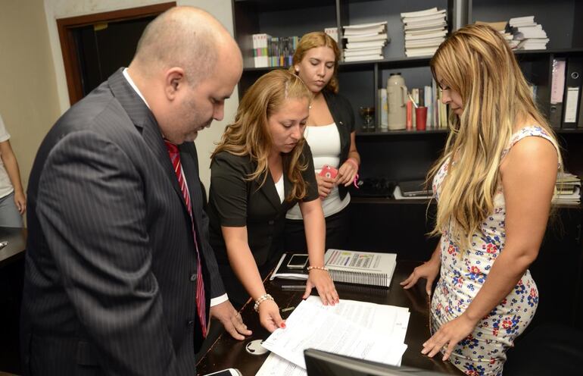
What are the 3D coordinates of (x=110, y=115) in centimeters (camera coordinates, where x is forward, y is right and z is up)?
(78, -34, 14)

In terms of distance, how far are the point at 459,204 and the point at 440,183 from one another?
164 millimetres

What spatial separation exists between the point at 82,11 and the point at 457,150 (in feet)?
11.4

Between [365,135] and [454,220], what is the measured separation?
5.12 feet

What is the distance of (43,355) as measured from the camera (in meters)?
0.91

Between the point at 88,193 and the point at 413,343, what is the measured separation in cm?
85

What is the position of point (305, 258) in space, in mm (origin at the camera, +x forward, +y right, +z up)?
(1582, 53, -268)

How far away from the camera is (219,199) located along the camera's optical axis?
4.90 feet

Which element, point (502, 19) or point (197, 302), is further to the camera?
point (502, 19)

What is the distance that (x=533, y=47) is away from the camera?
246 centimetres

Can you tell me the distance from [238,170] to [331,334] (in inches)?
26.9

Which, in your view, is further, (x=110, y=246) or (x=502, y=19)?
(x=502, y=19)

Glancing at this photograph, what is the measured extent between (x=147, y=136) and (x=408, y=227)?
2132 millimetres

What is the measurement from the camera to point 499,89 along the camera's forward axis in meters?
1.13

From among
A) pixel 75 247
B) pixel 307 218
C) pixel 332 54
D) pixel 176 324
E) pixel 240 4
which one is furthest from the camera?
pixel 240 4

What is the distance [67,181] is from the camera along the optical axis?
0.70 meters

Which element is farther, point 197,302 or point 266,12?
point 266,12

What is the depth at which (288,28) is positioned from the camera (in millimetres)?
3045

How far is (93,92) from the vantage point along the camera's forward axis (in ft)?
2.87

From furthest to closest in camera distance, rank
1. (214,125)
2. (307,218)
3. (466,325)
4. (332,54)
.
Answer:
1. (214,125)
2. (332,54)
3. (307,218)
4. (466,325)

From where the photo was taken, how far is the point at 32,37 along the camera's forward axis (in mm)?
3475

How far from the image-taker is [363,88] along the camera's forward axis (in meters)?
3.01

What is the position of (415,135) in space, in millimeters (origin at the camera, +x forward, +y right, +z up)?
(2932, 868, 369)
